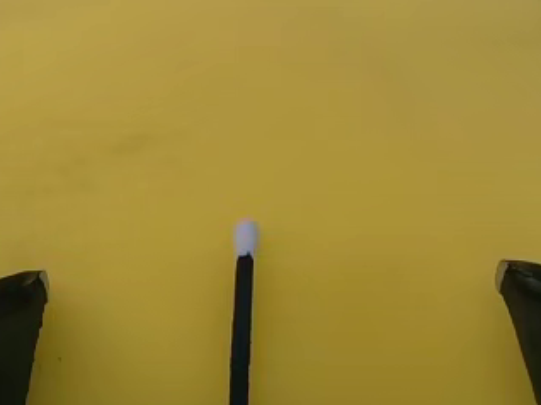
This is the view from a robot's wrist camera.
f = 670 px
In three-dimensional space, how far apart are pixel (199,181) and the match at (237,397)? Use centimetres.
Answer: about 3.9 centimeters
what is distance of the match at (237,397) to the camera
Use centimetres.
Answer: about 9.5 centimeters
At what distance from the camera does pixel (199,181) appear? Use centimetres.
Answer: about 11.7 centimeters
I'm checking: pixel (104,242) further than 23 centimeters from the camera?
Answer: no
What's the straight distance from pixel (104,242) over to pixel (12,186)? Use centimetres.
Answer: about 2.0 centimeters
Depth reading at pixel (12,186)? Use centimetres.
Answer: about 11.3 centimeters
